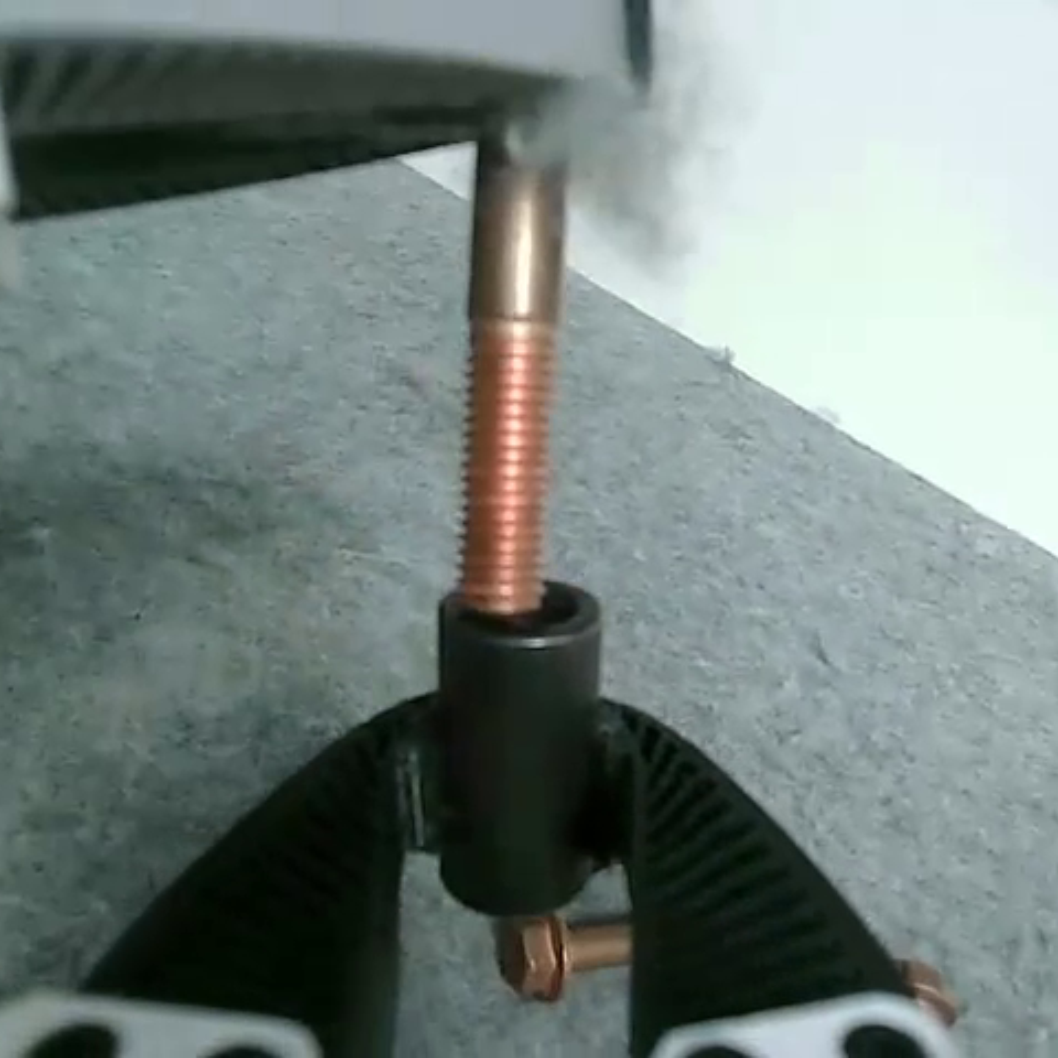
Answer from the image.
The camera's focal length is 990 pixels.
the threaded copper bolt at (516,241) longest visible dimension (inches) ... 1.9
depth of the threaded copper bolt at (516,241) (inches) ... 4.2
